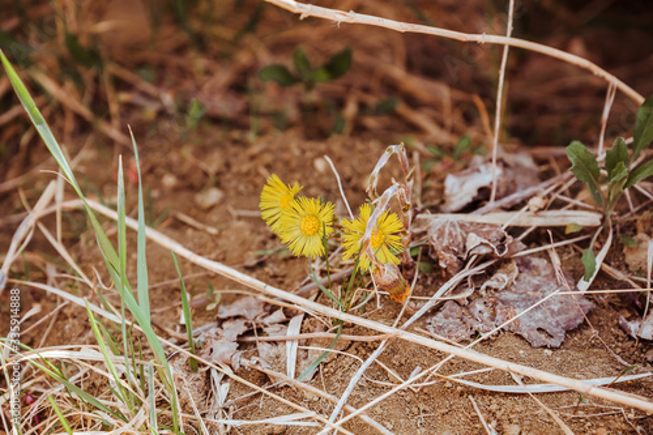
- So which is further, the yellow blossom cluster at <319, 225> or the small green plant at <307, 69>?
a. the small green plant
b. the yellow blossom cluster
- a
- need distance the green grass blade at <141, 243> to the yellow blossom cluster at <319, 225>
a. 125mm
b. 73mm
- b
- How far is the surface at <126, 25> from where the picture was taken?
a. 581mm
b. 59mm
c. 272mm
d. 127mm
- a
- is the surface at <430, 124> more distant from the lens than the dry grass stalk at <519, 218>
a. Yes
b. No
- a
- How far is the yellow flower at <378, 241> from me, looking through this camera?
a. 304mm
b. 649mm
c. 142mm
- a
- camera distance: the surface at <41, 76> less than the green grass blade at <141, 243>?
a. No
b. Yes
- a
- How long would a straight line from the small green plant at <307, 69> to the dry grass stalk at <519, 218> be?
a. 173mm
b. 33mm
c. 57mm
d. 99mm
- a
